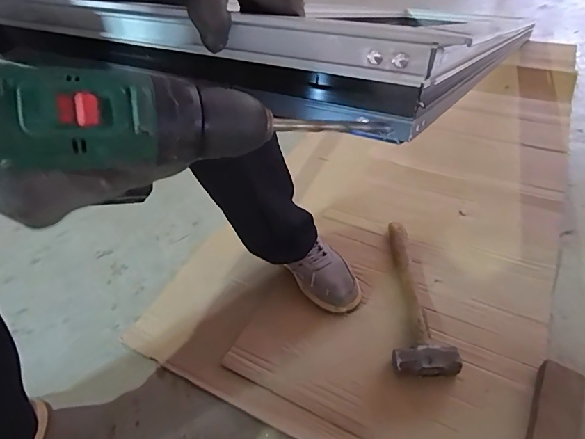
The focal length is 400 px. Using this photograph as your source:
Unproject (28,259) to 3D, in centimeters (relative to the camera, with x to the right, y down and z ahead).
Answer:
(-58.1, 8.9, 89.2)

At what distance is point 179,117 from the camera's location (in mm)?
208

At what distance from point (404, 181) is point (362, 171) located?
0.121 meters

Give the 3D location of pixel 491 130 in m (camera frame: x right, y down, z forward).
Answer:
(0.598, -0.267, 1.207)

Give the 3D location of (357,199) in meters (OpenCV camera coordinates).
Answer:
(0.165, -0.051, 1.020)

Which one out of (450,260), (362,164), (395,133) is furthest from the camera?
(362,164)

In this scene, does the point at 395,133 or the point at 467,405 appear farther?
the point at 467,405

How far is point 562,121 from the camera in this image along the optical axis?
120.1 centimetres

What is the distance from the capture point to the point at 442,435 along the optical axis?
1.969ft

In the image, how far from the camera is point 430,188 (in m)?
1.026

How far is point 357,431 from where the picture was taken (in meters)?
0.613

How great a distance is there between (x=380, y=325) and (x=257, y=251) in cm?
26.3

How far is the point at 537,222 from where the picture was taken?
0.908m

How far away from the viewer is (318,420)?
0.629 meters

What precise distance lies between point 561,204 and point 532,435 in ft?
1.879

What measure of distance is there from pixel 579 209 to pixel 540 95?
0.584 m

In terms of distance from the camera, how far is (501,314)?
2.448 feet

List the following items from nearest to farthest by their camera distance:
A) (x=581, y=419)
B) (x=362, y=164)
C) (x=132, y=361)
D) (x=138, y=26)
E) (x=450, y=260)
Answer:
(x=138, y=26), (x=581, y=419), (x=132, y=361), (x=450, y=260), (x=362, y=164)

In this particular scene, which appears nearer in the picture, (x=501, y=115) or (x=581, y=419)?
(x=581, y=419)

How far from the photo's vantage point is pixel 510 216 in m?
0.936

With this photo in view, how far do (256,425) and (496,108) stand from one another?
3.901ft

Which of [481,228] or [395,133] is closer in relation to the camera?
[395,133]

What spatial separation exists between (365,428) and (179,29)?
59.0cm
